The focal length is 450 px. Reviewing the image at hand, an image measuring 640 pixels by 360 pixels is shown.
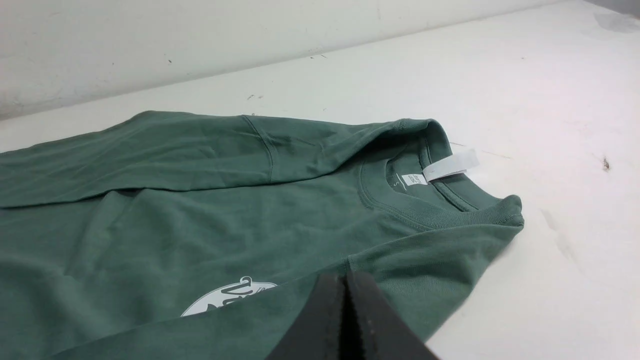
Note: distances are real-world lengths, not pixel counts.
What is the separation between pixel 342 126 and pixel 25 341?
32.5 cm

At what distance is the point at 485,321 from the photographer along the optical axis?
27.5 centimetres

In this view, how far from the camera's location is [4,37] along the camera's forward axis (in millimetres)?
684

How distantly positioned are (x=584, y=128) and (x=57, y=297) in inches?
18.78

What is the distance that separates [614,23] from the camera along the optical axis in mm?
640

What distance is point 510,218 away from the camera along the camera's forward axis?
327 millimetres

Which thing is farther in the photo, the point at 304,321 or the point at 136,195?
the point at 136,195

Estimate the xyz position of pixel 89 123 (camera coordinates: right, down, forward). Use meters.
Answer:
(-0.344, -0.093, 0.655)

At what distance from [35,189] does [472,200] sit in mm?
460

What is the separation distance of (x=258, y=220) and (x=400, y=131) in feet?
0.508

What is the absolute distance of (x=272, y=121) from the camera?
0.500 m

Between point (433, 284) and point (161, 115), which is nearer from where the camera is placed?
point (433, 284)

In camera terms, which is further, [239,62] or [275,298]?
[239,62]

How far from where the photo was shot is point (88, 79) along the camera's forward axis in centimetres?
73.4

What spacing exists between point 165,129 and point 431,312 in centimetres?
38.7

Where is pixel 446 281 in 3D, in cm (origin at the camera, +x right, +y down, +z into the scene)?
(7.7, 6.2, 29.8)

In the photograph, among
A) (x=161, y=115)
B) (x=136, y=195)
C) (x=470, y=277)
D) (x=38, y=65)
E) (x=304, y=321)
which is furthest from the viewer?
(x=38, y=65)

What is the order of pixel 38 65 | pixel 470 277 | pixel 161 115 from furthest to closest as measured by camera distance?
1. pixel 38 65
2. pixel 161 115
3. pixel 470 277

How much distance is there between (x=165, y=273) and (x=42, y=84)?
551 mm

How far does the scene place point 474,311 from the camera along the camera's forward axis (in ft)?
0.923

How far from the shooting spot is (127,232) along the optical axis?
16.11 inches

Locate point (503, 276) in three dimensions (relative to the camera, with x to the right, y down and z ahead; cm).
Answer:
(11.5, 5.8, 30.1)

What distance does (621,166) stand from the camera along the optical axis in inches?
14.71
